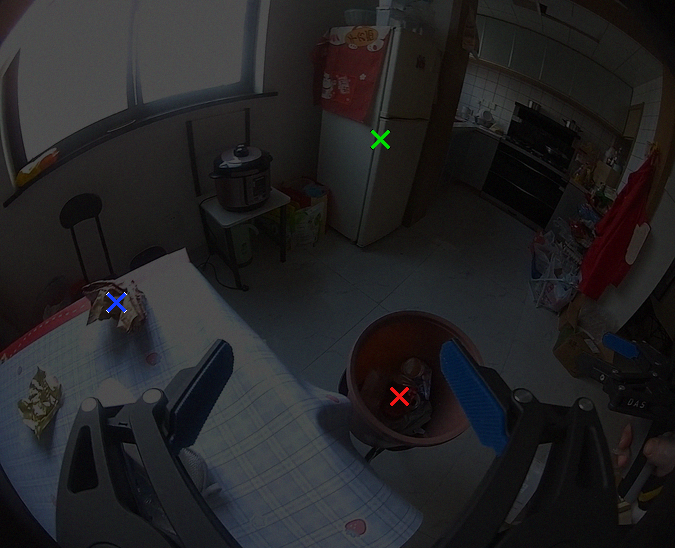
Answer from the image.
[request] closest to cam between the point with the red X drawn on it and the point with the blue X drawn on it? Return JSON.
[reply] {"answer": "point with the blue X drawn on it"}
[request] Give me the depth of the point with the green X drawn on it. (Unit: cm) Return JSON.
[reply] {"answer_cm": 120.9}
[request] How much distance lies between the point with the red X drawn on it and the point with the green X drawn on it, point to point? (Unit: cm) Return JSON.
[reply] {"answer_cm": 118.5}
